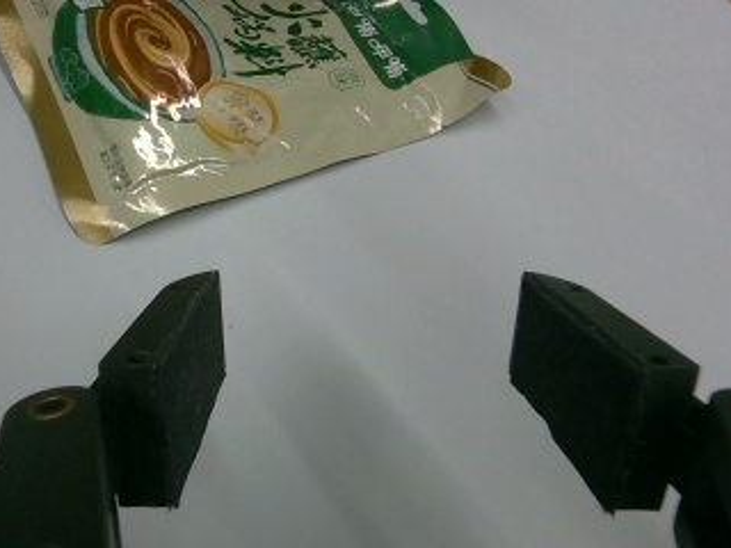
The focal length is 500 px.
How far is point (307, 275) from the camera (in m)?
0.16
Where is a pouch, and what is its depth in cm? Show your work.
Location: (220, 69)
Endpoints: (33, 122), (455, 122)
Size in pixels = 455 - 33 = 422 px
True size ≈ 15.6 cm
Depth = focal length × true size / size in pixels = 500 × 15.6 / 422 = 18.5 cm
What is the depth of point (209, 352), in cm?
9.1
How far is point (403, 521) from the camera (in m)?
0.13
